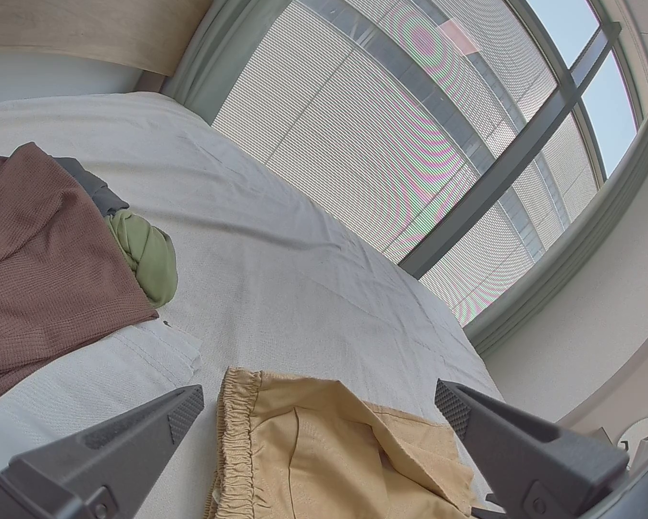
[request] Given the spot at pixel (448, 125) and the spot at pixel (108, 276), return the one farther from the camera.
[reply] The spot at pixel (448, 125).
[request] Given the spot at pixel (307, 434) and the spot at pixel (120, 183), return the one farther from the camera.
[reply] The spot at pixel (120, 183).
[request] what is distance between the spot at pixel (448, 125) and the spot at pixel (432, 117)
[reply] 108 mm.
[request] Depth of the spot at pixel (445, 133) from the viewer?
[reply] 1164 mm.
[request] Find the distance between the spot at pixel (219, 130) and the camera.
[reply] 1037 mm.
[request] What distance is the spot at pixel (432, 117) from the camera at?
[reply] 1118 mm.
